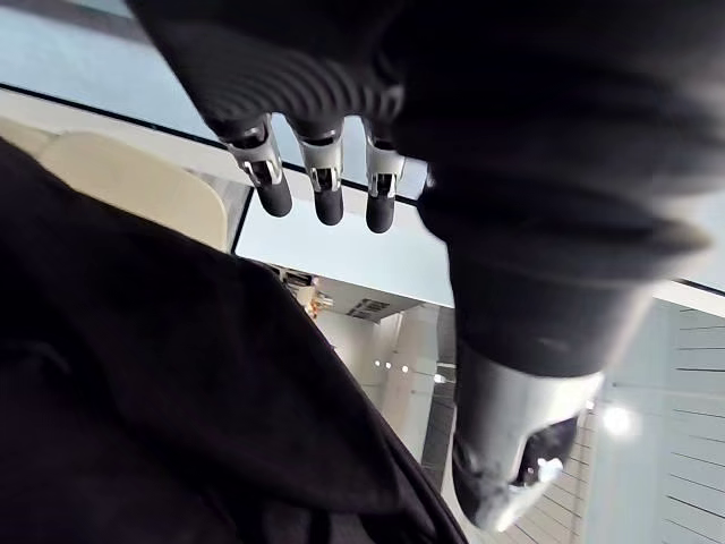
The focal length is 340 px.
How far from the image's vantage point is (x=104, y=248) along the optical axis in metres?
0.106

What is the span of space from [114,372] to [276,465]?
0.048 meters

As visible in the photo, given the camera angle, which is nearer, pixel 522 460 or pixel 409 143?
pixel 409 143

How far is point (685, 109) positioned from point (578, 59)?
1.7cm

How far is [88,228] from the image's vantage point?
0.108 m

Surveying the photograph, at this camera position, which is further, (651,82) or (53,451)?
(53,451)

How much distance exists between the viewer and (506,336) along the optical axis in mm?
68

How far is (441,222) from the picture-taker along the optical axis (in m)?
0.064

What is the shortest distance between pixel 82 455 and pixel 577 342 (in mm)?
106

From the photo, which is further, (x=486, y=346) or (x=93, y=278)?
(x=93, y=278)

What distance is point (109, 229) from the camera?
11.1 cm

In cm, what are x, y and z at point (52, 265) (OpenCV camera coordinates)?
(-8.8, -0.5, 9.4)

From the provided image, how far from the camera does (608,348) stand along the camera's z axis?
0.215 ft

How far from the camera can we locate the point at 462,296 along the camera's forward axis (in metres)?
0.068

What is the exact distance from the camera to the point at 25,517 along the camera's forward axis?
0.064m

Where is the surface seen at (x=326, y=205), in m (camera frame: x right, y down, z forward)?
(-0.025, -0.043, 0.192)

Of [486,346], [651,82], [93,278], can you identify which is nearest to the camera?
[651,82]

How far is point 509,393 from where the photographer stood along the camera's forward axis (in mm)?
76

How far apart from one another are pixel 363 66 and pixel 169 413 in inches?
3.52

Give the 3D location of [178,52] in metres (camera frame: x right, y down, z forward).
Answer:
(-0.035, -0.042, 0.063)

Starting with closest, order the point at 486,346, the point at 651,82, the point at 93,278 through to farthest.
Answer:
the point at 651,82 < the point at 486,346 < the point at 93,278

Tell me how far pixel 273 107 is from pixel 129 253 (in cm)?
7.0

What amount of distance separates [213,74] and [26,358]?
3.20 inches
